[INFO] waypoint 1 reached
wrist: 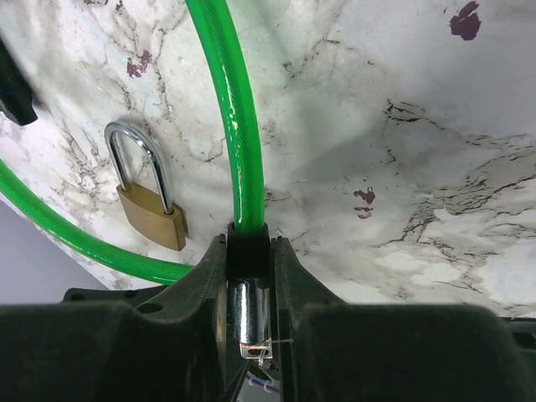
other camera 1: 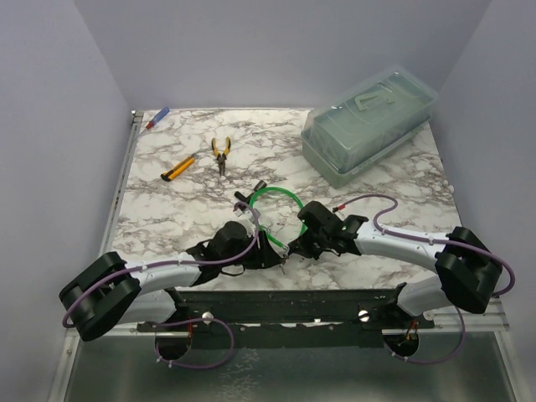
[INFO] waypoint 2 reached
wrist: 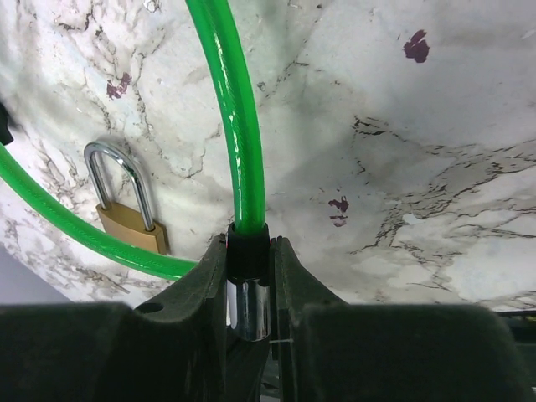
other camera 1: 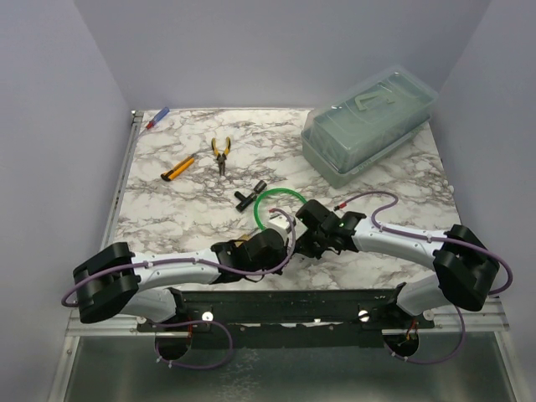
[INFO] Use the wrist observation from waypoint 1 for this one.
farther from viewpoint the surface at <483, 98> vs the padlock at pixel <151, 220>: the padlock at pixel <151, 220>
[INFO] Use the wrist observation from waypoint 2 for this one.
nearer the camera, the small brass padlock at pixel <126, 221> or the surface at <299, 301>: the surface at <299, 301>
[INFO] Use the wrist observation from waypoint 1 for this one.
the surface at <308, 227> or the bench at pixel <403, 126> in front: the bench at pixel <403, 126>
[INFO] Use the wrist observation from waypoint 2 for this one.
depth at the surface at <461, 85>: 4 in
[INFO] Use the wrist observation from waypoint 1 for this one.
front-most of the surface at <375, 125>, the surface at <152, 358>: the surface at <152, 358>
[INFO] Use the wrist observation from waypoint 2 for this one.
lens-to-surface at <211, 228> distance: 9 in
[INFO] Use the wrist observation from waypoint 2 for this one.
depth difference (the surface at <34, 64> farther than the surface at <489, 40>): 4 in
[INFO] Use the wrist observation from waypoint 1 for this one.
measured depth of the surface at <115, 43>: 6 in
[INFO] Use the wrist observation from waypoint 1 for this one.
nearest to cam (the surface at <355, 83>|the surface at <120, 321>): the surface at <120, 321>
